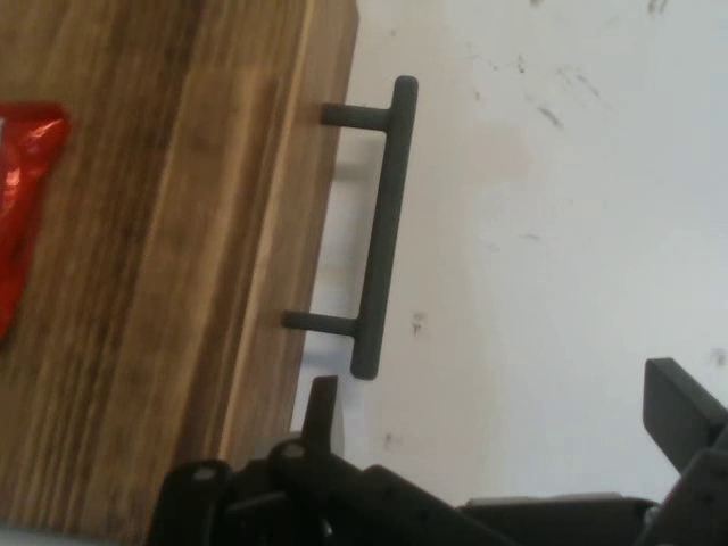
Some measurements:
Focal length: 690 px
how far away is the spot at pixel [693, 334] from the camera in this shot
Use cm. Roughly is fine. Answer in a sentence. Its depth is about 42 centimeters.
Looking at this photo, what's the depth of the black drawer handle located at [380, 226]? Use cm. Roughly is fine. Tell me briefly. Approximately 39 centimeters.
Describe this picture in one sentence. A robot gripper is near a wooden drawer with a black handle, with a shiny red item partly visible at the left and a marked white surface at the right.
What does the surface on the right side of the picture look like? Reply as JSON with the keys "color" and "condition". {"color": "white", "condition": "scuffed and marked"}
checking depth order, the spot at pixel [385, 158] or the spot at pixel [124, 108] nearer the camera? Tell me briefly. The spot at pixel [124, 108], it seems.
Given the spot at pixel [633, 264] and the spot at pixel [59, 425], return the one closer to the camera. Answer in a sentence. The spot at pixel [59, 425] is closer to the camera.
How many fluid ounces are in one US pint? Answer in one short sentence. One US pint is 16 US fluid ounces.
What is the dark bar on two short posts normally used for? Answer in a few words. Pulling something open
